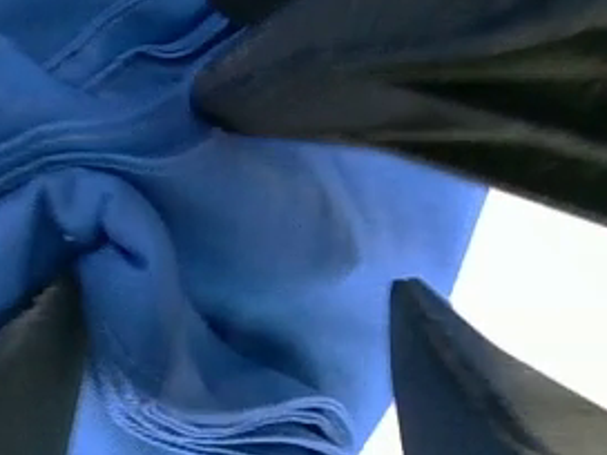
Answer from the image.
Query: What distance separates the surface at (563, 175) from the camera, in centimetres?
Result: Around 12.0cm.
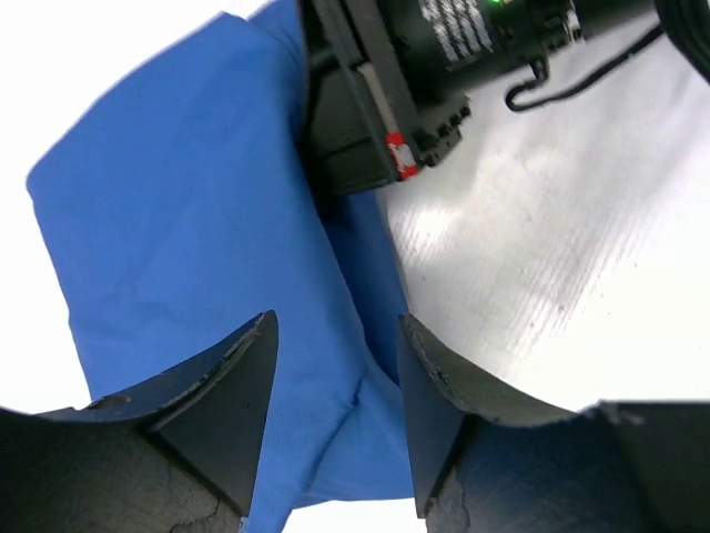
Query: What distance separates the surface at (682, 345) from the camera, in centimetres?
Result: Around 25.7cm.
